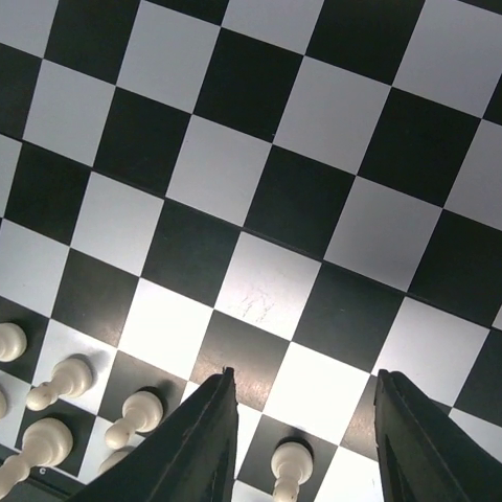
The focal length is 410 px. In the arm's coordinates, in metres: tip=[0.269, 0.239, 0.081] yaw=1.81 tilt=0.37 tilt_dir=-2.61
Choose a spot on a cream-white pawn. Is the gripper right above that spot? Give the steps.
Cream-white pawn: pixel (3, 344)
Going straight down, the gripper lands at: (321, 328)
Error right in the image: about -0.127 m
Error up in the image: about -0.008 m
Image right, in the arm's axes = (cos(yaw), sin(yaw)) = (cos(1.81), sin(1.81)) = (-0.237, 0.972)
Image up, in the arm's axes = (-sin(yaw), cos(yaw)) = (-0.972, -0.237)
Move = error right * image right + error up * image up = -0.127 * (-0.237, 0.972) + (-0.008) * (-0.972, -0.237) = (0.038, -0.122) m
New position = tip + move = (0.269, 0.239) + (0.038, -0.122) = (0.307, 0.117) m
Length of the move = sqrt(0.038^2 + (-0.122)^2) = 0.128 m
Lined up (within 0.02 m)? 0.128 >= 0.02, so no
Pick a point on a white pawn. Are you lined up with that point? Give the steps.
White pawn: pixel (71, 381)
Going straight down, the gripper lands at: (321, 328)
Error right in the image: about -0.097 m
Error up in the image: about -0.022 m
Image right, in the arm's axes = (cos(yaw), sin(yaw)) = (cos(1.81), sin(1.81)) = (-0.237, 0.972)
Image up, in the arm's axes = (-sin(yaw), cos(yaw)) = (-0.972, -0.237)
Move = error right * image right + error up * image up = -0.097 * (-0.237, 0.972) + (-0.022) * (-0.972, -0.237) = (0.044, -0.089) m
New position = tip + move = (0.269, 0.239) + (0.044, -0.089) = (0.313, 0.150) m
Length of the move = sqrt(0.044^2 + (-0.089)^2) = 0.099 m
Lined up (within 0.02 m)? 0.099 >= 0.02, so no
